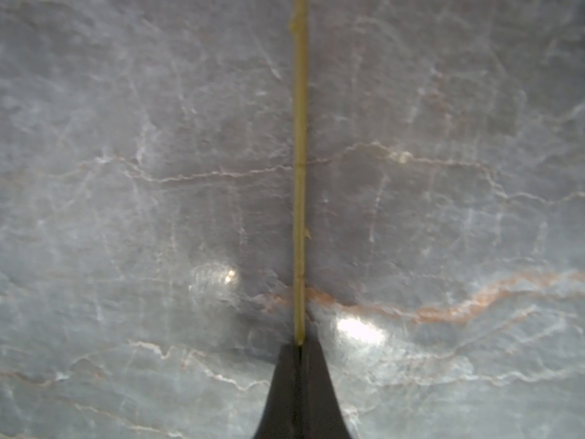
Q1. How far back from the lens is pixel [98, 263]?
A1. It's roughly 9.1 cm from the lens.

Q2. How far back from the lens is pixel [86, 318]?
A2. It's roughly 9.7 cm from the lens.

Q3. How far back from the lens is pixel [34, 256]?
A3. It's roughly 9.2 cm from the lens.

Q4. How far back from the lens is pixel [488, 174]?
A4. It's roughly 7.9 cm from the lens.

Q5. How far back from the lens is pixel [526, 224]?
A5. It's roughly 8.2 cm from the lens.

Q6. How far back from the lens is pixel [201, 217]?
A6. It's roughly 8.6 cm from the lens.

